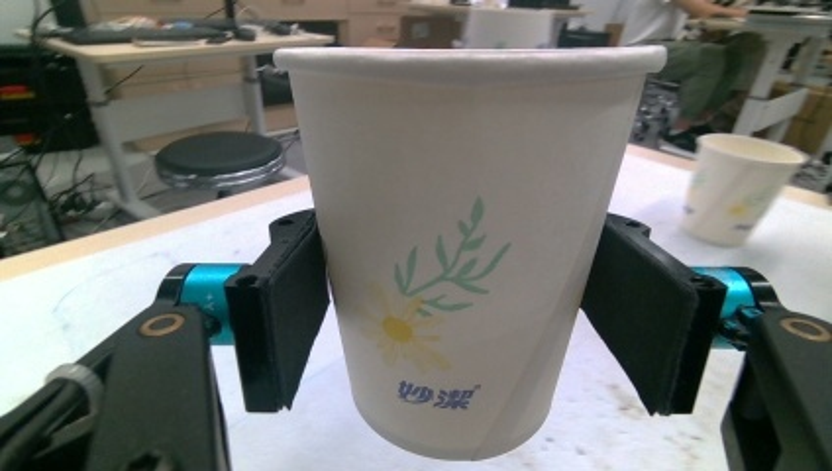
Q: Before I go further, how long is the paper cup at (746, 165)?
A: 0.094 metres
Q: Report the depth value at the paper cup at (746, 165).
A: 0.325 metres
